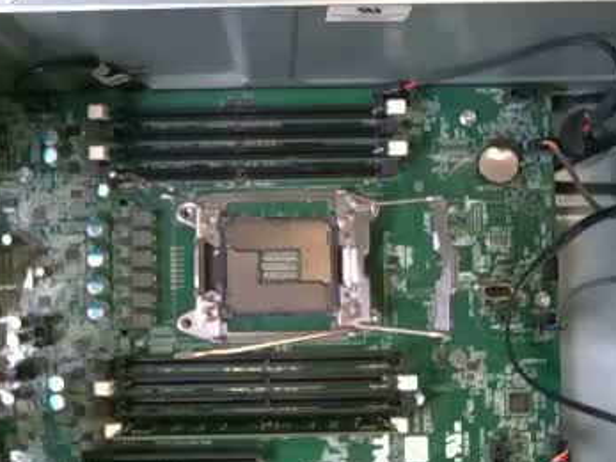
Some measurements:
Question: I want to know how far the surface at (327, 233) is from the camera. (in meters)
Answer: Approximately 0.355 m.

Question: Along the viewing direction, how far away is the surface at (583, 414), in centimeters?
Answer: It's 37.0 cm away.

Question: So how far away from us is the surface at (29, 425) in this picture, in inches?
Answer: Roughly 13.8 in from the viewpoint.

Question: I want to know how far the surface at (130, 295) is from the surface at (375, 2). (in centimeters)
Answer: The distance is about 20.6 cm.

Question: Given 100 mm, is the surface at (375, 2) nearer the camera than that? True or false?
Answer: False

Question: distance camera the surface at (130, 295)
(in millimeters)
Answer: Around 352 mm.

